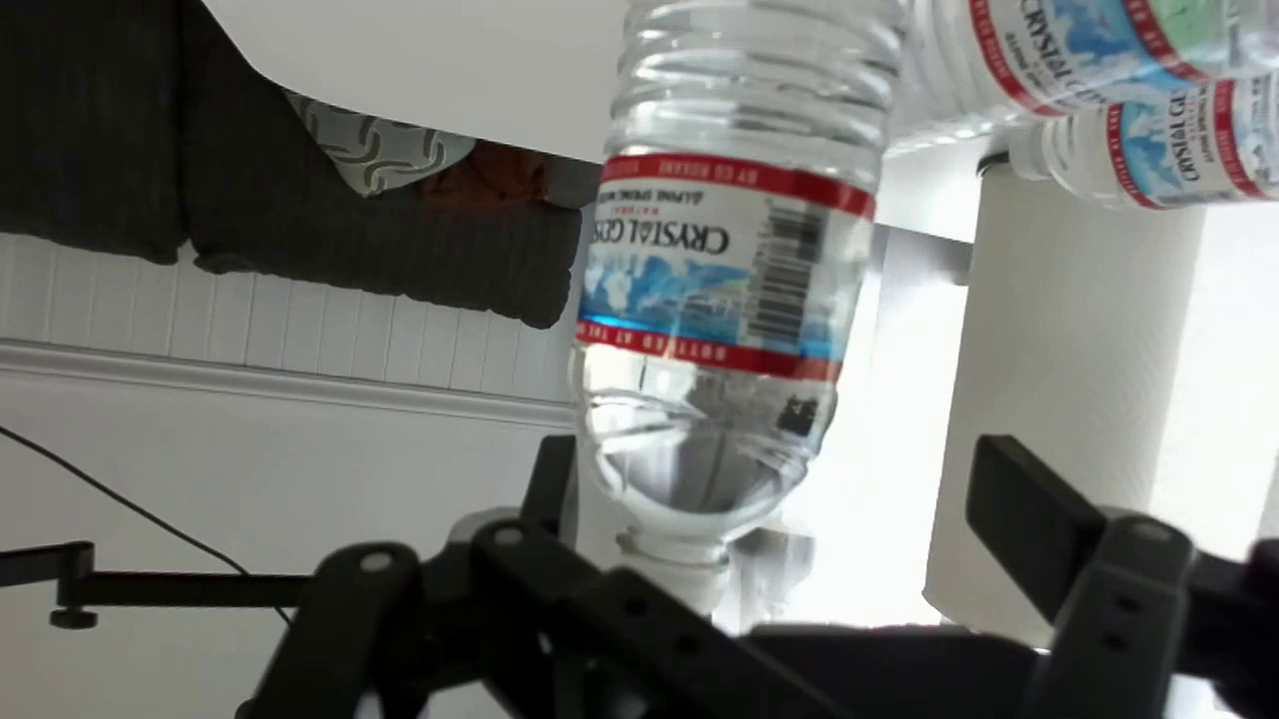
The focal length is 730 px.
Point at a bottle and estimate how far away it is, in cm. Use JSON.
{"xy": [734, 203], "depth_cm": 14.7}
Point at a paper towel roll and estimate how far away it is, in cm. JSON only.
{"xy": [1081, 266], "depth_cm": 41.2}
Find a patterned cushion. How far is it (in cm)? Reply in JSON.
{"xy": [388, 153], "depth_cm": 136.1}
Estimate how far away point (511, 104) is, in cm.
50.6
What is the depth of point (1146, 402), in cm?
41.4
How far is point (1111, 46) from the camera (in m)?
0.16
